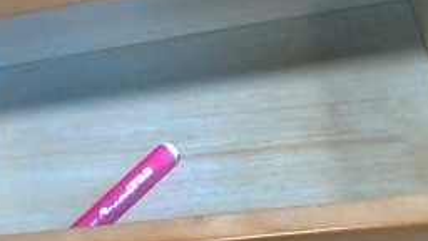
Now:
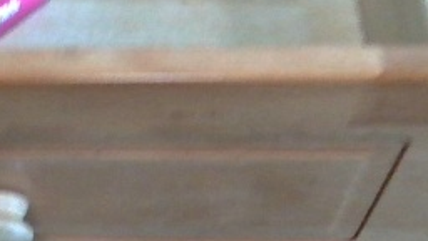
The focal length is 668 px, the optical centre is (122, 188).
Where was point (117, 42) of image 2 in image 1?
[239, 193]
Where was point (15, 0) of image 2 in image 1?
[149, 169]
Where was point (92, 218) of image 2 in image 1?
out of view
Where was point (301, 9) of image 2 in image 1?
[404, 146]
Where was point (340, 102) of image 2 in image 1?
out of view
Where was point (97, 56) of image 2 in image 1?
[220, 221]
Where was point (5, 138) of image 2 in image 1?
out of view
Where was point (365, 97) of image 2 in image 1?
out of view
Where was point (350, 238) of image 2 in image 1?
out of view
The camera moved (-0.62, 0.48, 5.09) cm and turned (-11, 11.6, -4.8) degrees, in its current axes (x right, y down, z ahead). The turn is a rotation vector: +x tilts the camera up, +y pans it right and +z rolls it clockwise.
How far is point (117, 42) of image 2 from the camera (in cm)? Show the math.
Same point in image 1: (239, 193)
Lens distortion: small
Corrected for the turn = (239, 193) rotated by (11, -11.6, 4.8) degrees = (108, 68)
Parallax in y = 68 - 42 = 26 px
Pixels from centre = 68 - 188 = -120 px
Depth = (focal length * move down - pixels from centre * move ahead) / parallax = (668 * 0.48 - (-120) * 5.09) / 26 = (320.64 - (-610.8)) / 26 = 931.44 / 26 = 35.8 cm
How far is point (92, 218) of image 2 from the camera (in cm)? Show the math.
Same point in image 1: out of view, so can't triangulate
Depth by eye ≈ 27.6 cm
